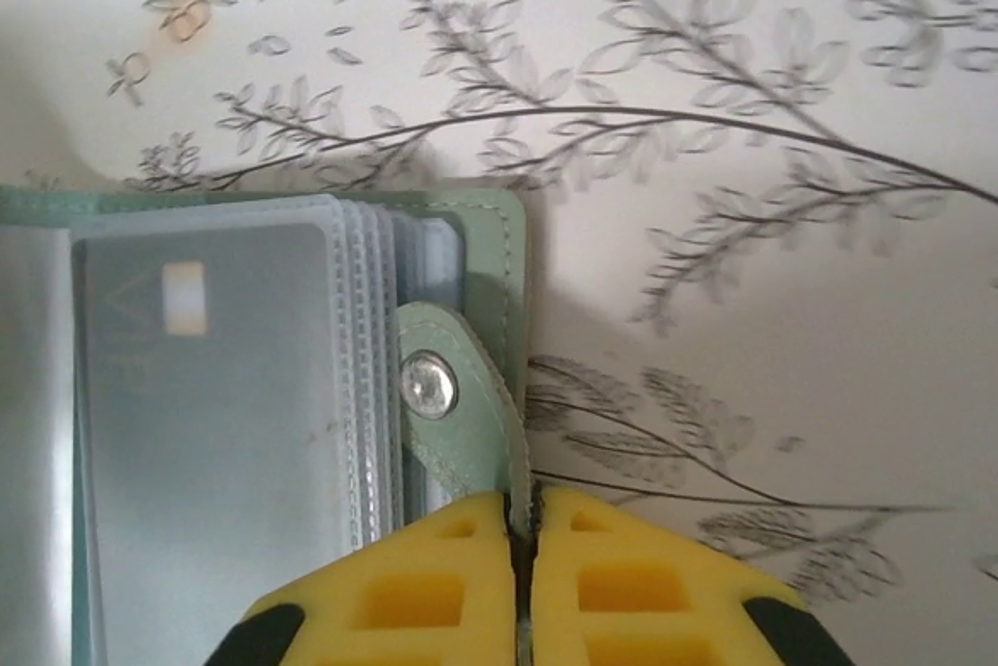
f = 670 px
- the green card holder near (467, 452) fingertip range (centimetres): 1.3
